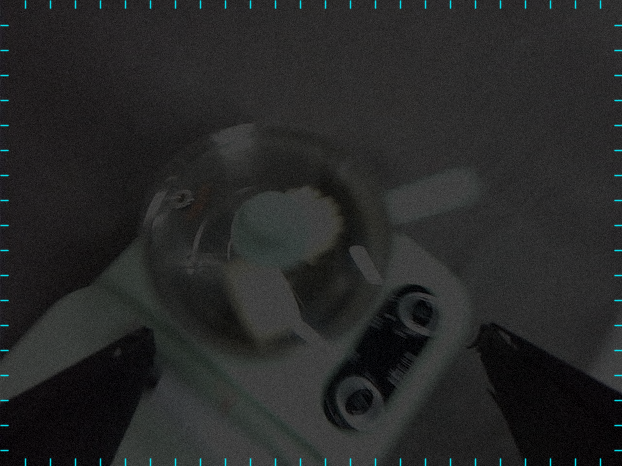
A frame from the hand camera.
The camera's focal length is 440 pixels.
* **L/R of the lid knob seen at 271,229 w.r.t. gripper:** Left.
